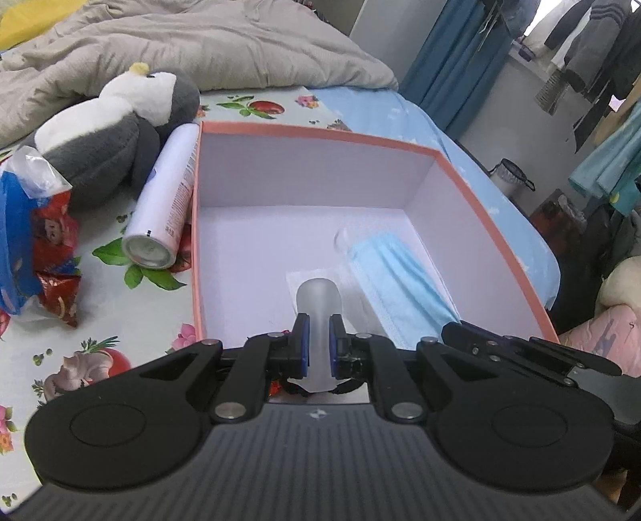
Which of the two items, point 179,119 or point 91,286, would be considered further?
point 179,119

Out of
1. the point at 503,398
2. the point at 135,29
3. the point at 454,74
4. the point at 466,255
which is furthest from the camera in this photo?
the point at 454,74

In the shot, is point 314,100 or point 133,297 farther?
point 314,100

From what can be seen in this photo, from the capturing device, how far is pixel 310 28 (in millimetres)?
774

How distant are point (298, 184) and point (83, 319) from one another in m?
0.285

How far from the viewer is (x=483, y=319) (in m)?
0.313

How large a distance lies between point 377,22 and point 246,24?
1322 mm

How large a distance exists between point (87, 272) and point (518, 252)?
0.688 metres

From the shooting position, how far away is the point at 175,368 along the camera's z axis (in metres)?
0.078

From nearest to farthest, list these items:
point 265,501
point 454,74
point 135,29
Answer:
point 265,501, point 135,29, point 454,74

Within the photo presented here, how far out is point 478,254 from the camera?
1.053ft

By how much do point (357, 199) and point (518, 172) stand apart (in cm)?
189.8

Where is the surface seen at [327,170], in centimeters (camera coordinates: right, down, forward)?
(1.0, -9.8, 35.0)

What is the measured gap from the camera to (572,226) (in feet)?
3.766

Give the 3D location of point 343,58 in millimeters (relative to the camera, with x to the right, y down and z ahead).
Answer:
(63, -507, 667)

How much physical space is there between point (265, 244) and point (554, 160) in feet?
6.967

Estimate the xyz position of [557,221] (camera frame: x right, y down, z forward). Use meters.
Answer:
(1.242, -0.160, 1.196)

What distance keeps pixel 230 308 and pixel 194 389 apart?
21.8cm

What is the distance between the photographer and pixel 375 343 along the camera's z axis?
0.100m

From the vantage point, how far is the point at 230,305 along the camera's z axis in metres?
0.279

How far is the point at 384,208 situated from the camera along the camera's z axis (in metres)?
0.433

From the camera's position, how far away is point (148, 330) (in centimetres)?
24.1

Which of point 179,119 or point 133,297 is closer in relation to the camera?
point 133,297
